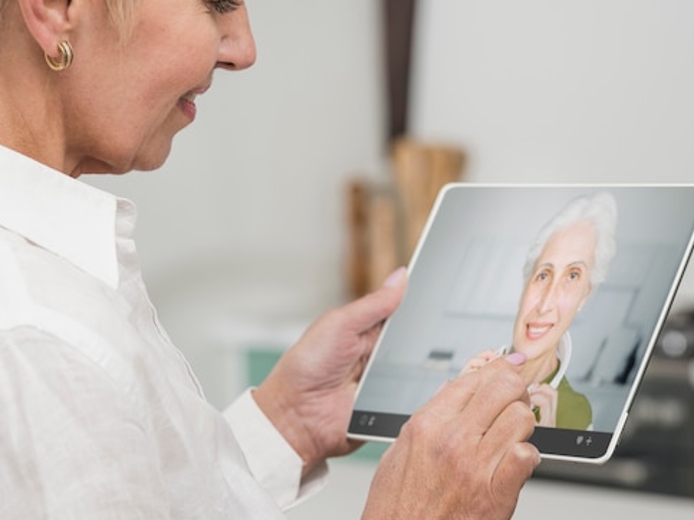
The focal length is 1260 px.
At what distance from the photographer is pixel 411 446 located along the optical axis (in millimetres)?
953

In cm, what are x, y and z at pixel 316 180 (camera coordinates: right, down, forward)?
(-8, -20, 321)

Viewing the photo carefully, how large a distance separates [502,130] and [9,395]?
261cm

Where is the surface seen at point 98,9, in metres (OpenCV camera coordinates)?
(-0.17, -0.17, 0.86)

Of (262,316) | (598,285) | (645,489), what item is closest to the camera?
(598,285)

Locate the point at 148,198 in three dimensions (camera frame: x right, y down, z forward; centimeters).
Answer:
(-42, -13, 270)

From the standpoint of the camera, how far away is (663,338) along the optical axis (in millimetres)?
2582

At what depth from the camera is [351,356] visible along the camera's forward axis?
1.33 metres

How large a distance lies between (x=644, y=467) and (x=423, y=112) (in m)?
1.22

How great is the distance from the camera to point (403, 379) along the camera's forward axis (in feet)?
3.88

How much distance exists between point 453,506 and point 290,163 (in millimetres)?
2253

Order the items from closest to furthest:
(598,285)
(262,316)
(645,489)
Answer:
1. (598,285)
2. (645,489)
3. (262,316)

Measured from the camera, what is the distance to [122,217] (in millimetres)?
929

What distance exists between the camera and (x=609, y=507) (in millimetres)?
1416

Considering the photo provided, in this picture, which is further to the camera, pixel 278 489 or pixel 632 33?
pixel 632 33

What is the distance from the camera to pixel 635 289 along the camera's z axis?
1090mm

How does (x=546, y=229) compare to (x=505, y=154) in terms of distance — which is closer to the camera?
(x=546, y=229)

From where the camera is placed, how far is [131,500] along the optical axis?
76cm

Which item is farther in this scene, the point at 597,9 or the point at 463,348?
the point at 597,9

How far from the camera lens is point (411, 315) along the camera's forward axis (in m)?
1.25

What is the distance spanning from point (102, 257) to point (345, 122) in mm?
2469

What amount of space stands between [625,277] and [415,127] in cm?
231

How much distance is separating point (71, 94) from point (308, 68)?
231 centimetres
